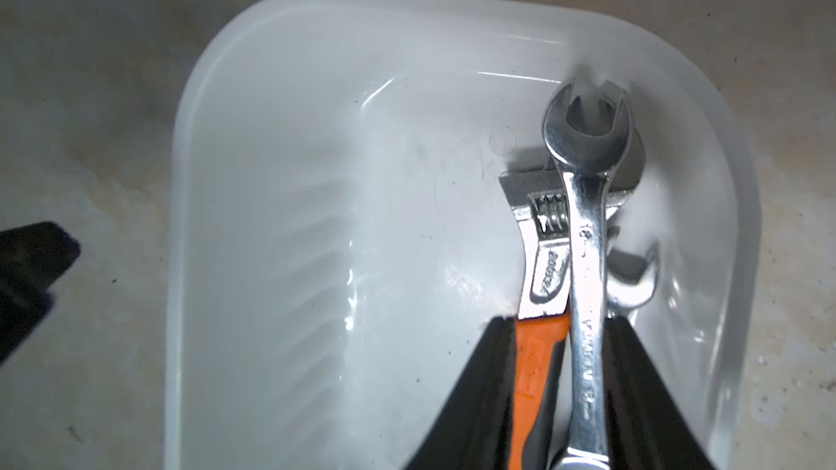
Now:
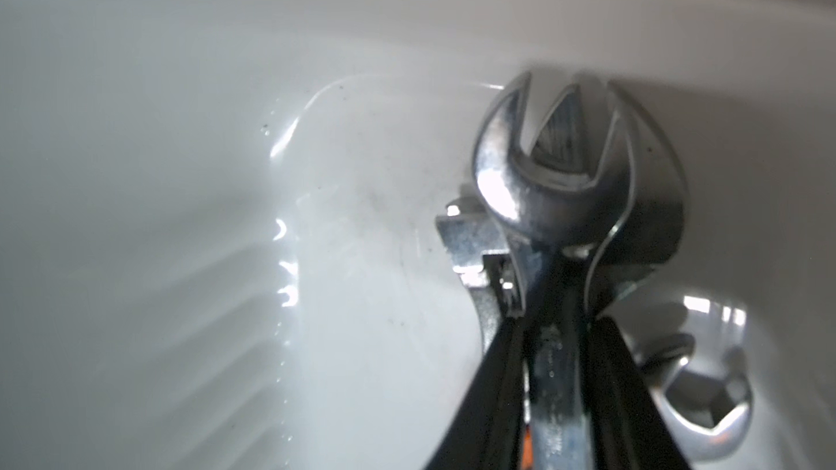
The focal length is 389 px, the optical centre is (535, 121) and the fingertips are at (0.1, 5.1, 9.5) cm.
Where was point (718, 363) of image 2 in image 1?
[640, 244]
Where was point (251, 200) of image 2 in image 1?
[338, 150]
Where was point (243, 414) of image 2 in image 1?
[319, 298]
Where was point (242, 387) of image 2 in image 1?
[321, 279]
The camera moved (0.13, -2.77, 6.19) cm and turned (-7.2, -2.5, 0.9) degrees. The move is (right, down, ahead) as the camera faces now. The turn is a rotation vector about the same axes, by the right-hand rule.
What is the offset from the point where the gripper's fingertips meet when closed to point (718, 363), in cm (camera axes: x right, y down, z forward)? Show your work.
In image 1: (640, 244)
Lens distortion: small
With the camera's turn undone = (640, 244) rotated by (7.2, 2.5, -0.9) degrees = (656, 191)
Disparity in y = 191 - 363 = -172 px
Pixels from centre = 191 - 121 = 70 px
Depth = (focal length · move down - pixels from centre · move ahead) / disparity = (389 · (-2.77) - 70 · 6.19) / (-172) = (-1077.53 - 433.3) / (-172) = -1510.83 / (-172) = 8.8 cm
Right of the camera ≈ 4.1 cm
Down from the camera ≈ 5.1 cm
Offset = (right, down, depth) - fingertips = (4.1, 5.1, 8.8) - (0.1, 5.1, 9.5) = (4.0, 0.0, -0.7) cm
Between the fingers? maybe
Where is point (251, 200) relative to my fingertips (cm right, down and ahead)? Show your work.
In image 1: (338, 150)
Lens distortion: small
With the camera's turn undone = (338, 150) rotated by (7.2, 2.5, -0.9) degrees = (359, 104)
Disparity in x = 359 - 251 = 108 px
Pixels from centre = 359 - 535 = -176 px
Depth = (focal length · move right - pixels from centre · move ahead) / disparity = (389 · 0.13 - (-176) · 6.19) / 108 = (50.57 - (-1089.44)) / 108 = 1140.01 / 108 = 10.6 cm
Right of the camera ≈ -7.8 cm
Down from the camera ≈ 2.0 cm
Offset = (right, down, depth) - fingertips = (-7.8, 2.0, 10.6) - (0.1, 5.1, 9.5) = (-7.9, -3.1, 1.1) cm
Between the fingers? no
